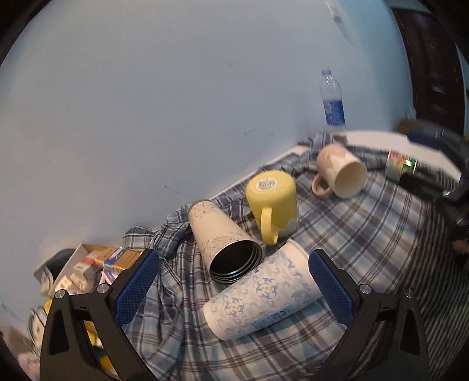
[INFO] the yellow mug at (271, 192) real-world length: 115 mm
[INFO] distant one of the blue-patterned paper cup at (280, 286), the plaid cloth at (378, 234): the plaid cloth
